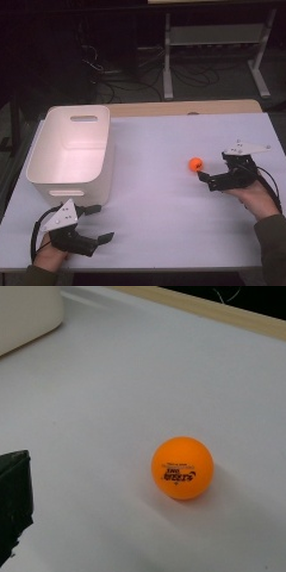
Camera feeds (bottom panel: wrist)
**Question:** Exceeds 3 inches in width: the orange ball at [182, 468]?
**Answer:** Nope

